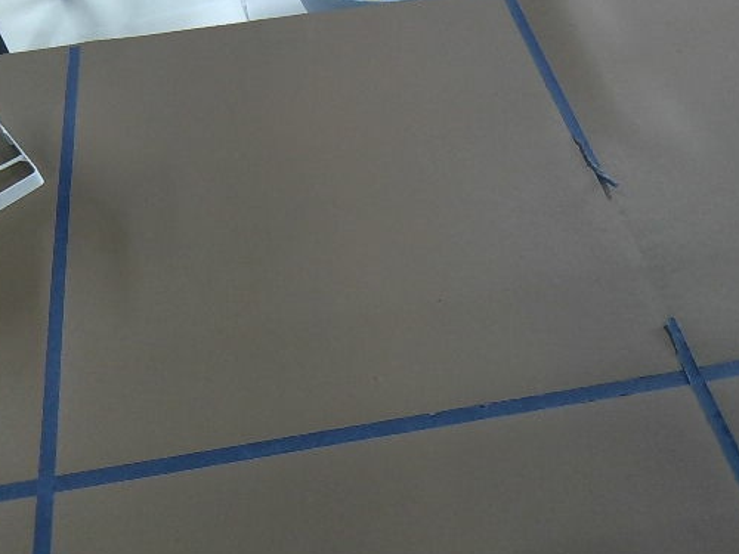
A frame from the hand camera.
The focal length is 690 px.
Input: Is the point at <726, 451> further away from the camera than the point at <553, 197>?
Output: No.
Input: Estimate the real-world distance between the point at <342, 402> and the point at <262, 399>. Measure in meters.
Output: 0.050
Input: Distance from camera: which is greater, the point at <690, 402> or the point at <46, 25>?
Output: point at <46, 25>
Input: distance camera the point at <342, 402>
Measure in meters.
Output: 0.427
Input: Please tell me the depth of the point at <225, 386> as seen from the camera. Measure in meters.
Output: 0.432
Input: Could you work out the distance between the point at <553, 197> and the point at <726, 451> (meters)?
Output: 0.203
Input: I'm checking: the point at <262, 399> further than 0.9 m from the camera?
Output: No.
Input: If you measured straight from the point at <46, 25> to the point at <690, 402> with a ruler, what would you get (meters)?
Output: 0.757
